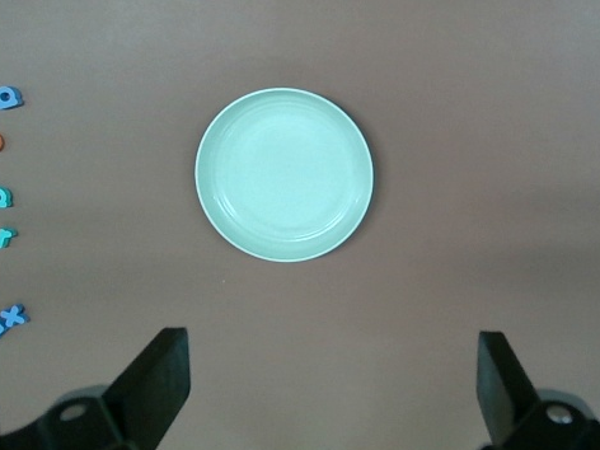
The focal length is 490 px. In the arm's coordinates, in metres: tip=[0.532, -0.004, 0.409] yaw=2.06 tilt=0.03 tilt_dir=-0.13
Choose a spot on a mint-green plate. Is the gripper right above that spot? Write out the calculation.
Mint-green plate: pixel (284, 167)
Spot straight below the gripper: (363, 167)
Gap right in the picture ≈ -0.092 m
Gap up in the picture ≈ -0.001 m
Picture right, in the arm's axes = (cos(yaw), sin(yaw)) = (cos(2.06), sin(2.06)) = (-0.470, 0.883)
Picture up, in the arm's axes = (-sin(yaw), cos(yaw)) = (-0.883, -0.470)
Move = gap right × picture right + gap up × picture up = -0.092 × (-0.470, 0.883) + (-0.001) × (-0.883, -0.470) = (0.044, -0.081) m
Goal = tip + move = (0.532, -0.004) + (0.044, -0.081) = (0.576, -0.085) m
Length of the move = √(0.044² + (-0.081)²) = 0.092 m
Lined up (within 0.02 m)? 0.092 ≥ 0.02, so no
